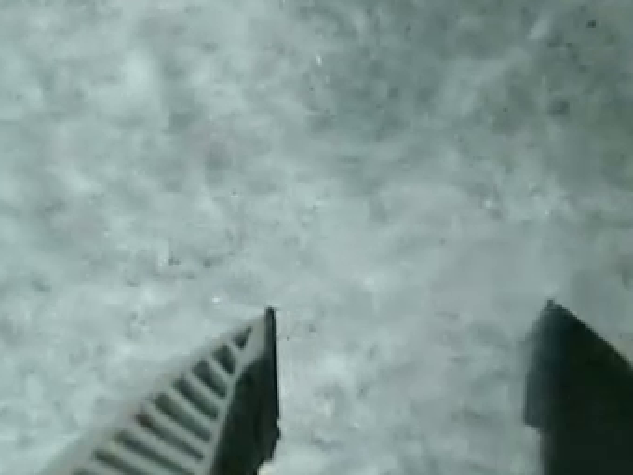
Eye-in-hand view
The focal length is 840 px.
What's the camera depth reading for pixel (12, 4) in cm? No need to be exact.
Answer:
14 centimetres.
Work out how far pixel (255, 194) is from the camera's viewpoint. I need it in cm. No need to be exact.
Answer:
Close to 15 centimetres.
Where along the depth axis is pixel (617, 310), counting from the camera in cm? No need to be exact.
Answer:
Its depth is about 16 centimetres.
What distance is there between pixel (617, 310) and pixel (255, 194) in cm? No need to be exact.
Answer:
About 7 centimetres apart.
